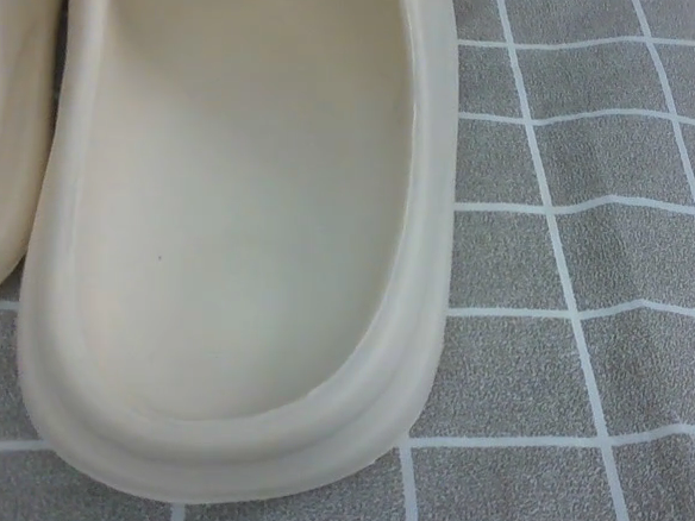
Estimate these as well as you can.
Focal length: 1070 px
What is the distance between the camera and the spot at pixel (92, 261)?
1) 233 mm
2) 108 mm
1) 233 mm
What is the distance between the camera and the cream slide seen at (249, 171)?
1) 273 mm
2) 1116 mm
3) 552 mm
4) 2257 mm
1) 273 mm
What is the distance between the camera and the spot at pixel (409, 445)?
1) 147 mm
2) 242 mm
2) 242 mm
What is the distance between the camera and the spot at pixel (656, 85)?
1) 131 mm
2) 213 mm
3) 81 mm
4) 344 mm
4) 344 mm
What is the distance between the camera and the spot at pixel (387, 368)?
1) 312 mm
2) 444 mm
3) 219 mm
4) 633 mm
3) 219 mm
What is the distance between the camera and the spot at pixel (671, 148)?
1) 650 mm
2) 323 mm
2) 323 mm
